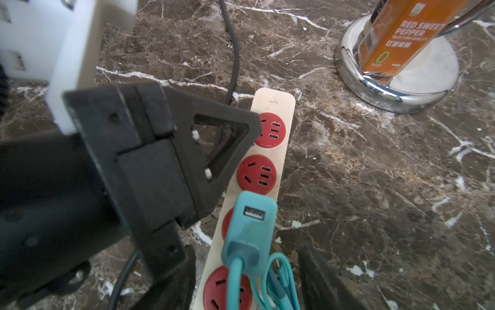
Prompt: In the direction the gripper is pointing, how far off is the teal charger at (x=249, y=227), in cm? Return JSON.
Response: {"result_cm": 0.8}

